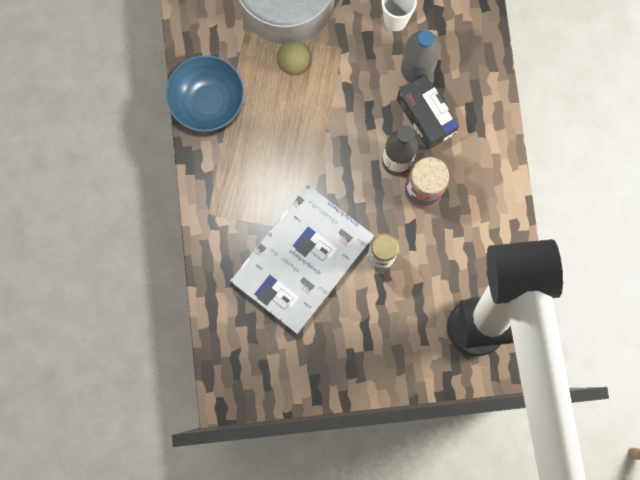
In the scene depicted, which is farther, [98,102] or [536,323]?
[98,102]

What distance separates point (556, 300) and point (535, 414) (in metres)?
1.224

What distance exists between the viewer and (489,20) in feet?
7.248

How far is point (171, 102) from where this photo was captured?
214.6cm

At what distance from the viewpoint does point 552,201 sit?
278.9 centimetres

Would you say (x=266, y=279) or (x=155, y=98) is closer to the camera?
(x=266, y=279)

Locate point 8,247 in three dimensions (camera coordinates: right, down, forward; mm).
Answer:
(-796, 19, 2776)

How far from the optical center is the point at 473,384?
2106mm

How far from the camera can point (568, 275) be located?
2.762 metres

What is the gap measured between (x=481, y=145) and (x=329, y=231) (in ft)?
1.158

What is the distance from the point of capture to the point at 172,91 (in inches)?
84.79

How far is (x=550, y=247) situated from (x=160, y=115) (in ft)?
4.952

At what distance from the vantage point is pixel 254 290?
83.02 inches

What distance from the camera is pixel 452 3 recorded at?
7.265 ft

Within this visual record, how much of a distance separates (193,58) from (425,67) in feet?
1.498

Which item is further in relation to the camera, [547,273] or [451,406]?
[451,406]

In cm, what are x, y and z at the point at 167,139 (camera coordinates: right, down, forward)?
(-39.5, -26.0, 281.5)

